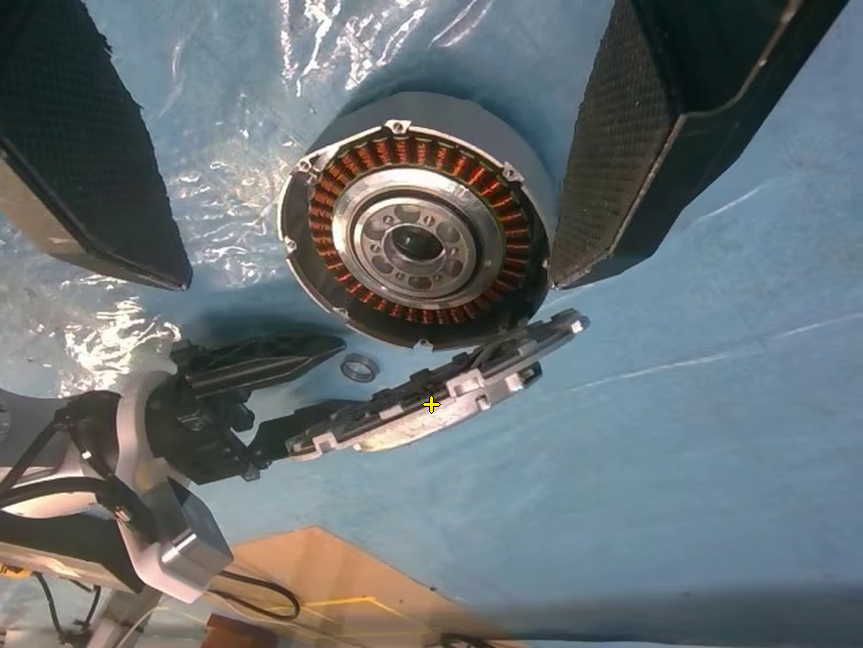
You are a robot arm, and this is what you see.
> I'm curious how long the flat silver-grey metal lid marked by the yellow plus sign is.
It's about 9.3 centimeters long.
